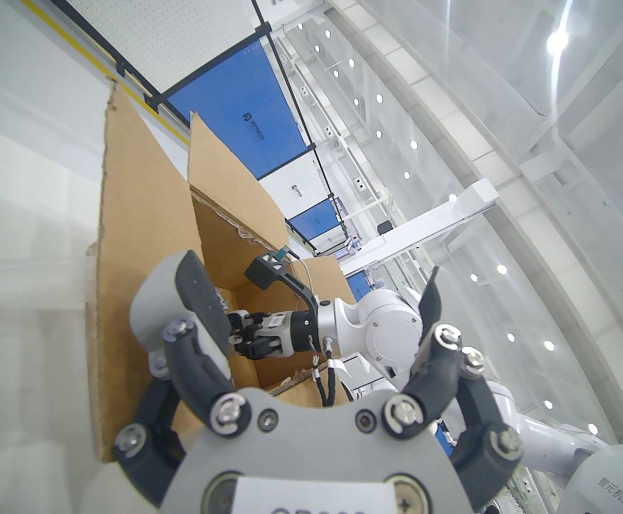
From where the picture was taken, the surface at [500, 20] is about 3.39 meters away.
Of the surface at [321, 180] and the surface at [408, 323], the one sitting further away is the surface at [321, 180].
The camera is separated from the surface at [420, 208] by 6.37 meters.
The scene depth at the surface at [490, 101] is 4.34 meters.
In camera coordinates, the surface at [506, 97] has a depth of 4.03 meters.
The direct distance between the surface at [500, 20] and the surface at [321, 180] works out to 4.12 meters.
The surface at [71, 181] appears at a camera distance of 0.29 meters.
